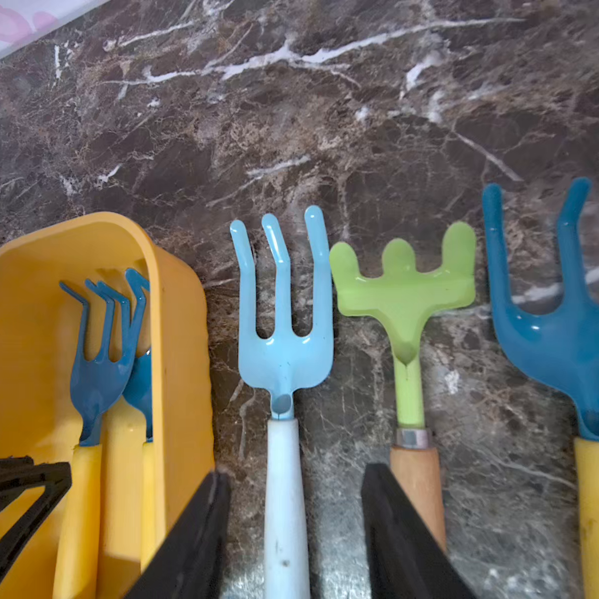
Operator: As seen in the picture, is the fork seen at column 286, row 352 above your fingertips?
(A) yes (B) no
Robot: A
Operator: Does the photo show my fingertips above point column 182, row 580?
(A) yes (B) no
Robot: A
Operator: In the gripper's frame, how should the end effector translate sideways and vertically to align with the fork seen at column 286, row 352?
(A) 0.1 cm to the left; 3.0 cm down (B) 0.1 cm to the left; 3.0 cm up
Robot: A
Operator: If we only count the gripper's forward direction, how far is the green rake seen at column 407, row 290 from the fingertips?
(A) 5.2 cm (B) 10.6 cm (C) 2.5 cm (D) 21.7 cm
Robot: B
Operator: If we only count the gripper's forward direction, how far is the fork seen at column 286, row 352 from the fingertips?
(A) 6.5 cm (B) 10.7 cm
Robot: B
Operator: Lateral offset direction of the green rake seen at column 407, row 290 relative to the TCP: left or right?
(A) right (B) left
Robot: A
